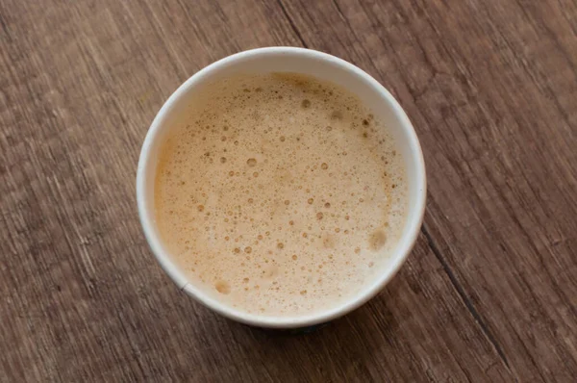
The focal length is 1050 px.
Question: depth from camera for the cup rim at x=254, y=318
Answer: Somewhere near 30 cm.

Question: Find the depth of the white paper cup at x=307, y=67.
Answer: 32 cm from the camera.

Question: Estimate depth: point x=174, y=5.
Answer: It's 36 cm away.

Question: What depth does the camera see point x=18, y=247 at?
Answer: I'd estimate 35 cm.

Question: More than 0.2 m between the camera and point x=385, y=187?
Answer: yes

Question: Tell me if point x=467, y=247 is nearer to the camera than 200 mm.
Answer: no

